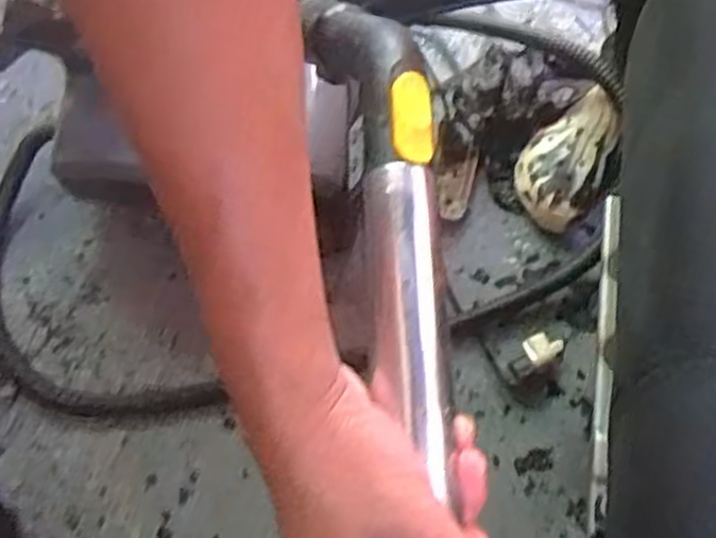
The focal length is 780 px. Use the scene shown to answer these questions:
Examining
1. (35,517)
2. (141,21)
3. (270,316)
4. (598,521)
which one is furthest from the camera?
(35,517)

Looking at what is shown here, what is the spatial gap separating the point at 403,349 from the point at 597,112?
68.4cm

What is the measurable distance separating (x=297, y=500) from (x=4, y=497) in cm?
75.8

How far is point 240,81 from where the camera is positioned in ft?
0.908

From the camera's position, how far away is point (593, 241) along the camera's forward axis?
934mm

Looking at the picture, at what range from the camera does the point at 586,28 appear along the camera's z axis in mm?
1069

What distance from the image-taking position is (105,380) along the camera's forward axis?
3.228ft

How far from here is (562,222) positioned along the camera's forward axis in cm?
93.5

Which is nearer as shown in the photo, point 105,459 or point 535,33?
point 105,459

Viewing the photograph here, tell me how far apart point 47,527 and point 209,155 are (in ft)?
2.553

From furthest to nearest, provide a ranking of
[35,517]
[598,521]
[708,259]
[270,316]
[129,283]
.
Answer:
[129,283] > [35,517] > [598,521] > [708,259] > [270,316]

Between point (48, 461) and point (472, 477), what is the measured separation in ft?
2.474

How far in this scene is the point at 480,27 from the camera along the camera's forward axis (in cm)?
107.0

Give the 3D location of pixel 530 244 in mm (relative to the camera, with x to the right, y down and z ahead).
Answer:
(215, -31, 960)

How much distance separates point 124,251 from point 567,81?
0.615 m

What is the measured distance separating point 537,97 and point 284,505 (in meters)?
0.793

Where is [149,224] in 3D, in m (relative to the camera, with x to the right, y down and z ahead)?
(-0.269, -0.058, 1.041)

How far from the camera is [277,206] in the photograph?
291 millimetres

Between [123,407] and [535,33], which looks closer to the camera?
[123,407]

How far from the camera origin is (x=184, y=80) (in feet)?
0.884

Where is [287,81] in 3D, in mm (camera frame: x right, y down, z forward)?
(-25, -69, 289)

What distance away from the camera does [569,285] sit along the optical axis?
36.37 inches
